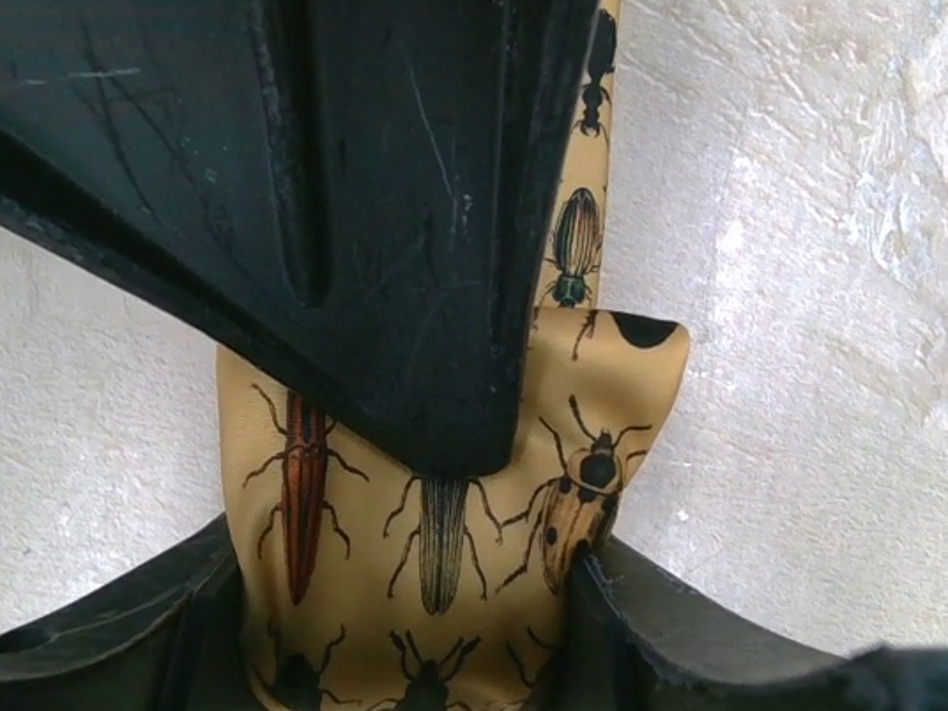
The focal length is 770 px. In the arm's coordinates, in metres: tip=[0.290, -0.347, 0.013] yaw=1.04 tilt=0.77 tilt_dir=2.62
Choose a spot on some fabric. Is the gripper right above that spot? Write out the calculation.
Fabric: pixel (402, 565)
Going straight down, the gripper lands at: (420, 486)
Gap right in the picture ≈ 0.001 m
Gap up in the picture ≈ 0.002 m
Picture right, in the arm's axes = (cos(yaw), sin(yaw)) = (cos(1.04), sin(1.04)) = (0.506, 0.862)
Picture up, in the arm's axes = (-sin(yaw), cos(yaw)) = (-0.862, 0.506)
Move = gap right * picture right + gap up * picture up = 0.001 * (0.506, 0.862) + 0.002 * (-0.862, 0.506) = (-0.001, 0.002) m
Target = tip + move = (0.290, -0.347) + (-0.001, 0.002) = (0.289, -0.345) m
Distance to move = sqrt((-0.001)^2 + 0.002^2) = 0.002 m
Lined up (within 0.02 m)? 0.002 < 0.02, so yes
